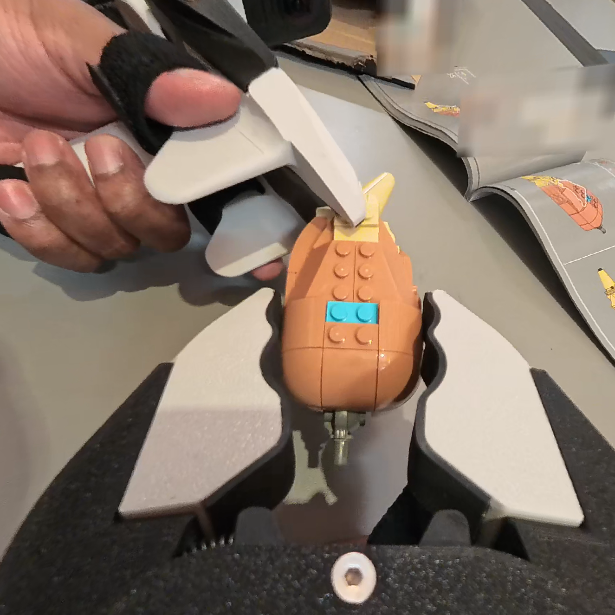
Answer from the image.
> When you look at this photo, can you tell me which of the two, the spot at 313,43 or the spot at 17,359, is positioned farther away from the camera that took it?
spot at 313,43
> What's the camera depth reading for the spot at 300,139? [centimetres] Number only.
12.4
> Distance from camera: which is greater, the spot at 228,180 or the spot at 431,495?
spot at 228,180
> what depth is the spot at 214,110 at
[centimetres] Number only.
12.8
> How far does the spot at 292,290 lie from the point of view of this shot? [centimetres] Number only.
12.9
